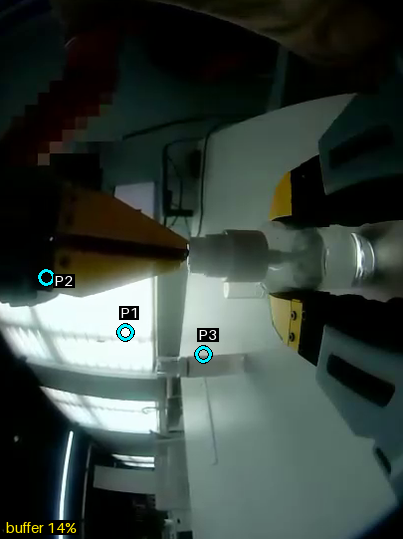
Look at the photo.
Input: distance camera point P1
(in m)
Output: 1.746 m
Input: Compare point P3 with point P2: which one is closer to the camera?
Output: Point P2
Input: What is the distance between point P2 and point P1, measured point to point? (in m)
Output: 1.851 m
